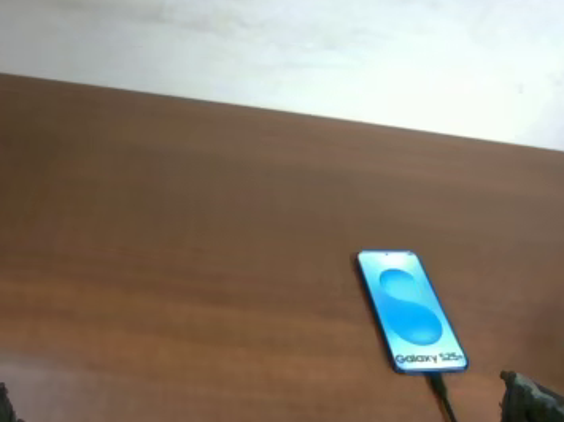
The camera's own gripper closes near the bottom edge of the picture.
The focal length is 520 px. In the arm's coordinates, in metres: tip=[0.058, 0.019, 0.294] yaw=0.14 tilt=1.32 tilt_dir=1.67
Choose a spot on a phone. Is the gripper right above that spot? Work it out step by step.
Phone: pixel (421, 338)
Where the gripper would land: below the image
Offset right in the image ≈ 0.205 m
Offset up in the image ≈ 0.264 m
Image right, in the arm's axes = (cos(yaw), sin(yaw)) = (cos(0.14), sin(0.14)) = (0.990, 0.140)
Image up, in the arm's axes = (-sin(yaw), cos(yaw)) = (-0.140, 0.990)
Move = offset right × image right + offset up × image up = 0.205 × (0.990, 0.140) + 0.264 × (-0.140, 0.990) = (0.166, 0.290) m
New position = tip + move = (0.058, 0.019) + (0.166, 0.290) = (0.224, 0.309) m
Distance to move = √(0.166² + 0.290²) = 0.334 m
Lined up (within 0.02 m)? 0.334 ≥ 0.02, so no
